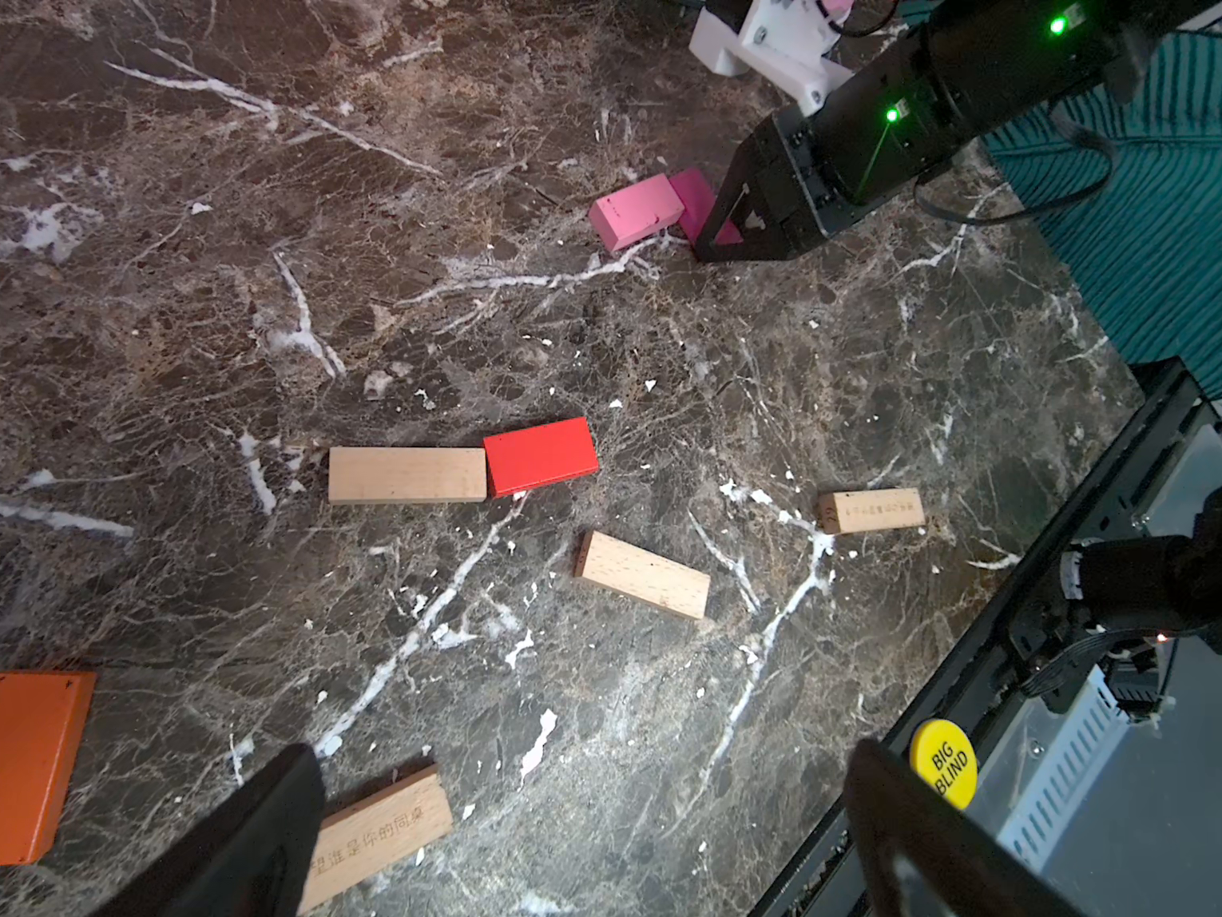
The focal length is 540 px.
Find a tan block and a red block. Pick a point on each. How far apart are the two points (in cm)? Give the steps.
Tan block: pixel (407, 476), depth ~ 26.7 cm
Red block: pixel (540, 456), depth ~ 29.2 cm
Difference in the image plane ~ 6.5 cm
Depth difference = 29.2 - 26.7 = 2.5 cm
Distance = sqrt(difference in the image plane**2 + depth difference**2) = sqrt(6.5**2 + 2.5**2) = 7.0 cm
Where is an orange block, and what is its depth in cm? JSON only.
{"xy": [16, 767], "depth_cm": 19.8}
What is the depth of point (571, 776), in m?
0.274
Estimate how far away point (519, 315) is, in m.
0.323
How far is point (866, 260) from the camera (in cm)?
43.3
